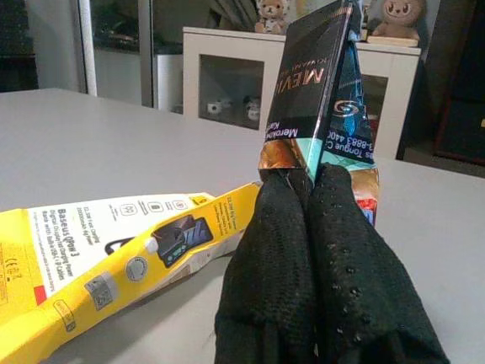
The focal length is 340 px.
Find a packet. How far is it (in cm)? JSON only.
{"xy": [318, 125], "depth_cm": 10.0}
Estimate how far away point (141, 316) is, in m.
0.227
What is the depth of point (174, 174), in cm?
44.7
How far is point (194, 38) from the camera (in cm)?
114.8
